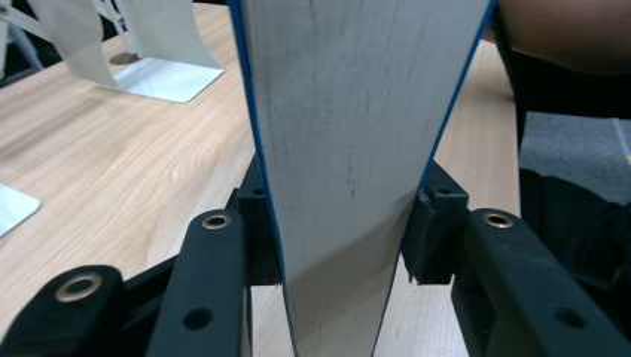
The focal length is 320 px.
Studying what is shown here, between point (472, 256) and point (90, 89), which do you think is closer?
point (472, 256)

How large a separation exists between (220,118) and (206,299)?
31.9cm

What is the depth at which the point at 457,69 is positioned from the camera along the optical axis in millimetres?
62

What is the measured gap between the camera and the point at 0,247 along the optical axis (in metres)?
0.235

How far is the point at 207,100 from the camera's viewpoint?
37.7cm

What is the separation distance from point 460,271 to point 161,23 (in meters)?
0.455

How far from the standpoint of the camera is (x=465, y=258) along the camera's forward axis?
0.079 metres

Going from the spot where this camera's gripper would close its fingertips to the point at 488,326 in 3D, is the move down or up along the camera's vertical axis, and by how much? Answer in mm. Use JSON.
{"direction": "down", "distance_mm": 31}

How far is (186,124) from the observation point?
34.4cm

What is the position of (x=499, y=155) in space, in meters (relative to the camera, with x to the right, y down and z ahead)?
(0.168, -0.021, 0.295)

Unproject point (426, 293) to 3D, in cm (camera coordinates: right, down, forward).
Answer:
(7.0, 7.3, 20.4)

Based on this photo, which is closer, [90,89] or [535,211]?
[535,211]

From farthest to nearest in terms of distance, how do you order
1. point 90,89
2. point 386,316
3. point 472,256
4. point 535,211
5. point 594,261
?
point 90,89, point 535,211, point 594,261, point 386,316, point 472,256

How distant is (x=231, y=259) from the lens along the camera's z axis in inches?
2.51

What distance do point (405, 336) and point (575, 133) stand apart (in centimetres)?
133.6

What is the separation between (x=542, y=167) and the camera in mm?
1038

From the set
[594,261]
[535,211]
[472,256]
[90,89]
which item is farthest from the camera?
[90,89]

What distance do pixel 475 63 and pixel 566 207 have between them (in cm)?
21.1

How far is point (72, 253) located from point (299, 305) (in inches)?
8.57

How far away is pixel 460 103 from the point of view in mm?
359

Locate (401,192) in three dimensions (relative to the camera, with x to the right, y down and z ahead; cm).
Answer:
(2.1, 0.3, 8.1)

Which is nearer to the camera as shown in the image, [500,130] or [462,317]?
[462,317]

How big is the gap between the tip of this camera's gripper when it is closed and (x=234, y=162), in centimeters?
20.5

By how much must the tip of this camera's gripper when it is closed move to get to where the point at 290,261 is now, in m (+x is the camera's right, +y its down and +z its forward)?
(-0.016, 0.020, -0.025)

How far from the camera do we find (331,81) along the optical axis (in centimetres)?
5.8

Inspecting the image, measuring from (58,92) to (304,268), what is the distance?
46.0 centimetres

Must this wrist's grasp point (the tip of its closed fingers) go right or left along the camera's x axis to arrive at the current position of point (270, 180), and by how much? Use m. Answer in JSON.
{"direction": "left", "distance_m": 0.020}
